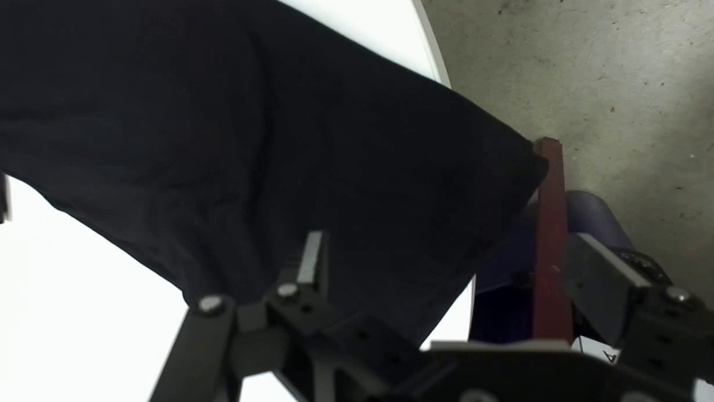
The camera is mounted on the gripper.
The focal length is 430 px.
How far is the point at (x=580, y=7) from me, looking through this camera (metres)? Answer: About 0.848 metres
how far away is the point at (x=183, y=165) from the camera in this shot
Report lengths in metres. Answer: About 0.337 metres
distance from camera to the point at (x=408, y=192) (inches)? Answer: About 10.9 inches
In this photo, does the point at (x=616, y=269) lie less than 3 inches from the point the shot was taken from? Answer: No
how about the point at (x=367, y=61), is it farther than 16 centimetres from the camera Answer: Yes
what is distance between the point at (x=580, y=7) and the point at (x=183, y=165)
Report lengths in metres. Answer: About 0.856 metres
